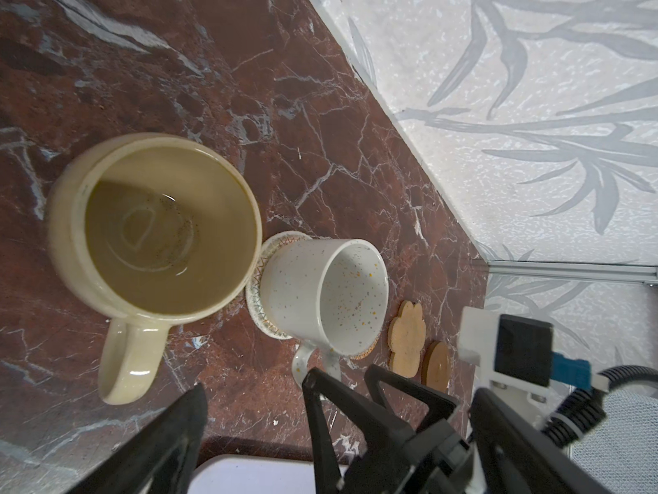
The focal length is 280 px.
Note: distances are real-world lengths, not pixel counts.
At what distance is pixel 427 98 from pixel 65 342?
495 millimetres

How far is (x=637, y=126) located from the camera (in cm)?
36.8

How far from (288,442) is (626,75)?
564 millimetres

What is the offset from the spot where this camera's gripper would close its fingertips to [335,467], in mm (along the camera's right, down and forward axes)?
(2, 68, 66)

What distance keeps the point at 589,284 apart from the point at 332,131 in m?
0.79

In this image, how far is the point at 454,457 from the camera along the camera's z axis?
0.14 m

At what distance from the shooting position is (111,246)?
0.19 meters

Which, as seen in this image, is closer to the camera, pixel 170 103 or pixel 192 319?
pixel 192 319

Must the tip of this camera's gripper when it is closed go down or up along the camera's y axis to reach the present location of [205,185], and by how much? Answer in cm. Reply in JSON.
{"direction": "up", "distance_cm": 8.7}

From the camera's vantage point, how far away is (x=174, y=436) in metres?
0.08

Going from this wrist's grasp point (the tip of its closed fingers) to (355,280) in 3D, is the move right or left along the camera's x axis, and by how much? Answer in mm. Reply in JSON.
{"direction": "right", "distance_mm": 24}

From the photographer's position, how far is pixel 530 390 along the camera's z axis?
0.475ft

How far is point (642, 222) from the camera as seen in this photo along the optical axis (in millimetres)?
515

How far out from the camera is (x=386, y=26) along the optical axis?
1.187 ft

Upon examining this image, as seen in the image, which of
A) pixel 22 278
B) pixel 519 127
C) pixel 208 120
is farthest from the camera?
pixel 519 127

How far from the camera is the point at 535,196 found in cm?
55.4

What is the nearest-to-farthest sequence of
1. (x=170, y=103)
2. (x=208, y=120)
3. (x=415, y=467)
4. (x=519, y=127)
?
(x=415, y=467)
(x=170, y=103)
(x=208, y=120)
(x=519, y=127)

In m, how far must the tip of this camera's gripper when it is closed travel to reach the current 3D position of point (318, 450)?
0.09

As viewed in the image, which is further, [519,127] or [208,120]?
[519,127]

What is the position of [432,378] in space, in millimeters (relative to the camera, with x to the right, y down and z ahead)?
(198, 236, 526)

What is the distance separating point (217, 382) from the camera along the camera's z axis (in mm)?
251

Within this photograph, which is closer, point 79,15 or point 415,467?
point 415,467

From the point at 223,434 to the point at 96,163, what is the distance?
0.773 feet

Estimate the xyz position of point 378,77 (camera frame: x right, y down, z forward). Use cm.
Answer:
(7.7, -24.6, 42.8)

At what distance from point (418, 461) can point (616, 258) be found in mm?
827

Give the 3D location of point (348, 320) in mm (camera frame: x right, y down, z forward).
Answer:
(18, 65, 263)

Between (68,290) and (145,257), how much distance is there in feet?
0.15
